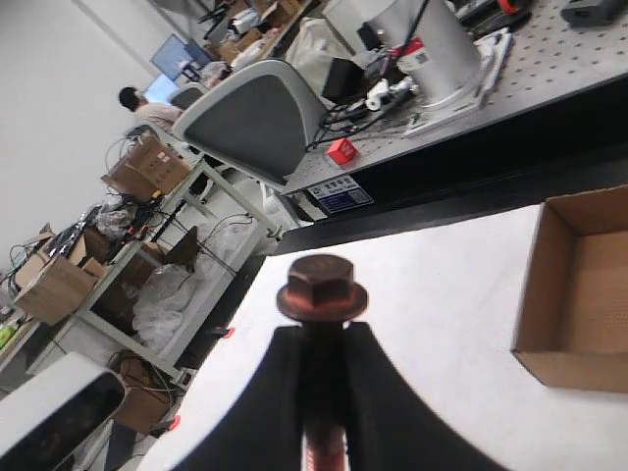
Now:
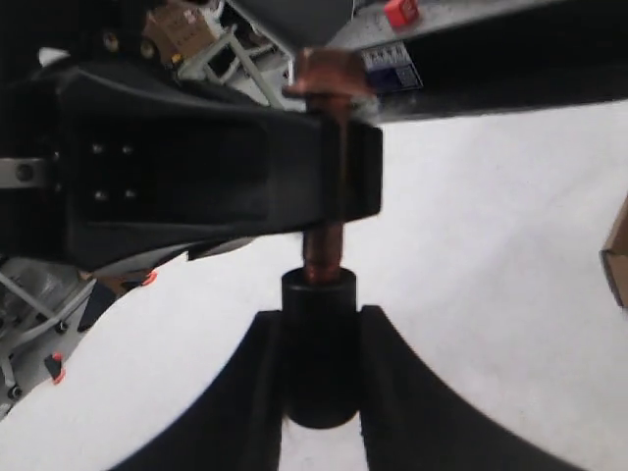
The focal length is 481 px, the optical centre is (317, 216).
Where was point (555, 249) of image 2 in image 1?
[491, 345]
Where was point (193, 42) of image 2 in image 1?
[171, 178]
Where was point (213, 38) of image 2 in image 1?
[188, 170]
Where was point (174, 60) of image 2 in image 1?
[155, 196]
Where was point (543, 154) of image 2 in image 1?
[470, 262]
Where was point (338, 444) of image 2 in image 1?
out of view
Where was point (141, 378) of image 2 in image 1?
out of view
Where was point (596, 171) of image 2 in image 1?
[508, 273]
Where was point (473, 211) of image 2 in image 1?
[428, 319]
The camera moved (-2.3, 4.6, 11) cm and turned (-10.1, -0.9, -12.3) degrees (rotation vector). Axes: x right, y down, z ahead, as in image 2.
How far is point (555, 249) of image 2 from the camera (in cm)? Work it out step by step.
In image 1: (491, 345)
Lens distortion: small
Without the rotation = (491, 345) rotated by (10.1, 0.9, 12.3) degrees = (471, 292)
Disparity in x = 471 - 555 = -84 px
Pixels from centre = 471 - 317 = 154 px
Depth = (focal length × move right - pixels from centre × move ahead) / disparity = (481 × (-2.3) - 154 × 11) / (-84) = (-1106.3 - 1694) / (-84) = -2800.3 / (-84) = 33.3 cm
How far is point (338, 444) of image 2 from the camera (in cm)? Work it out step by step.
In image 1: out of view, so can't triangulate
Depth by eye ≈ 31.8 cm
